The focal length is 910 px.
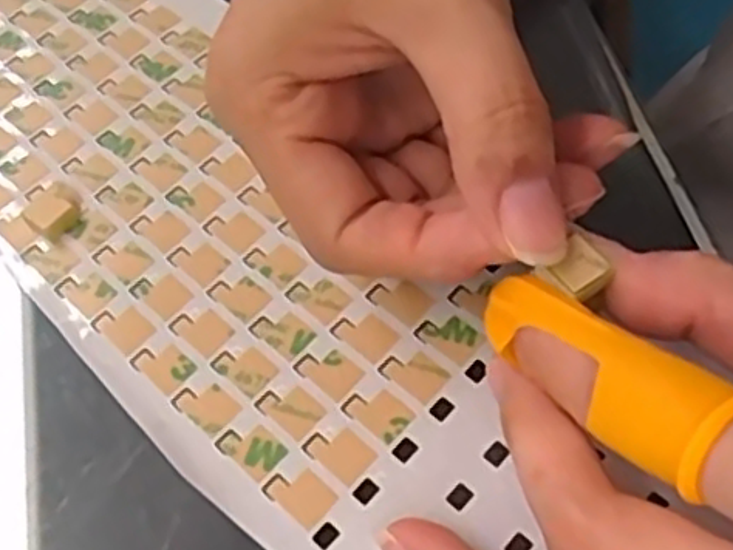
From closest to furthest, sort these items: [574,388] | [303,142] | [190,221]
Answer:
1. [574,388]
2. [303,142]
3. [190,221]

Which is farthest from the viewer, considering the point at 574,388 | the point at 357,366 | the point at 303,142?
the point at 357,366

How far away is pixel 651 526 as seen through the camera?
14.4 centimetres

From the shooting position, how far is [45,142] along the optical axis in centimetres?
24.2

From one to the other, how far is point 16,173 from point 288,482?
114mm

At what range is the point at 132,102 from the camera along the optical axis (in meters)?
0.247

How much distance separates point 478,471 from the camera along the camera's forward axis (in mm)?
189

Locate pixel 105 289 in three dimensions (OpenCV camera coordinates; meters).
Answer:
(-0.063, 0.004, 0.216)

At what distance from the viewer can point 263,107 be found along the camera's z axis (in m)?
0.179

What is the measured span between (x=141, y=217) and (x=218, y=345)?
0.143 ft

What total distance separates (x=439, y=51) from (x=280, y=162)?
3.8 centimetres

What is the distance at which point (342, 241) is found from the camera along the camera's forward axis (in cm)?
18.2

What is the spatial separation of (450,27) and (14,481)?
2.417 ft

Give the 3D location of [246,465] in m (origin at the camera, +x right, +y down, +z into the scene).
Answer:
(-0.025, 0.040, 0.192)

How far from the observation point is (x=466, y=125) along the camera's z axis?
0.165 m

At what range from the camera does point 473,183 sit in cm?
16.7

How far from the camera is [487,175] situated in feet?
0.541

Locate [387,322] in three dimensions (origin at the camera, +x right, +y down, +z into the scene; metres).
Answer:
(0.005, 0.011, 0.208)

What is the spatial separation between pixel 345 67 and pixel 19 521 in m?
0.713

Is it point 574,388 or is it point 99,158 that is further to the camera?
point 99,158

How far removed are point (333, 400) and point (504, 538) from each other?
4.5cm

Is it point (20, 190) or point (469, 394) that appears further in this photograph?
point (20, 190)

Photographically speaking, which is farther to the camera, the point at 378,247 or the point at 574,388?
the point at 378,247
